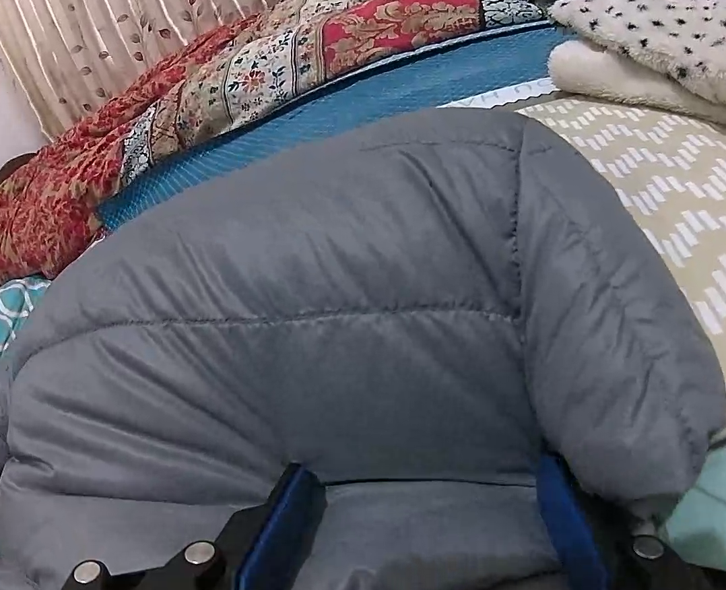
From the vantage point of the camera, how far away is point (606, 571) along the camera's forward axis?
49 mm

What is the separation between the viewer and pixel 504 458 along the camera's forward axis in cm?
9.2

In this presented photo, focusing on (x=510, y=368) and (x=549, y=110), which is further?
(x=549, y=110)

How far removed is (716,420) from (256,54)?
0.717 meters

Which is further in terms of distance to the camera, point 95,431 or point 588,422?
point 95,431

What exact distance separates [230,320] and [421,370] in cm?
4.9

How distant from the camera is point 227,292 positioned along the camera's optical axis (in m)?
0.103

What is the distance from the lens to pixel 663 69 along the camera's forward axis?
0.177 m

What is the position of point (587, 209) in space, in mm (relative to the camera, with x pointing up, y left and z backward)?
(23, -53, -87)

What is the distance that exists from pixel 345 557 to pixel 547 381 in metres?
0.059

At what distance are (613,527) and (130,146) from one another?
2.860ft

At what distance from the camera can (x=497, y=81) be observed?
1.093 ft

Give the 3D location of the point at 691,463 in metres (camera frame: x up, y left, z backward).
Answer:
(-0.028, -0.059, -0.052)

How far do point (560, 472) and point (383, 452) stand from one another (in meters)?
0.043

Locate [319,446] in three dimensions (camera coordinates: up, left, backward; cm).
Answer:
(-3.8, 1.2, -9.9)

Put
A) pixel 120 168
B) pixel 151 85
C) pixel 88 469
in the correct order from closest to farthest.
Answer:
pixel 88 469
pixel 120 168
pixel 151 85

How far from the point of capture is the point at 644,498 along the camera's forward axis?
0.056m

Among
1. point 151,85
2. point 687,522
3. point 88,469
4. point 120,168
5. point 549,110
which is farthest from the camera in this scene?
point 151,85

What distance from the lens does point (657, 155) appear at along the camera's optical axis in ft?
0.548

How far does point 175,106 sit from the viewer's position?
652 millimetres

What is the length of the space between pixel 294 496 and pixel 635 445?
7.4cm

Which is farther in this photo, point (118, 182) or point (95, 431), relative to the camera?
point (118, 182)

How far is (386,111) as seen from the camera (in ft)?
1.261
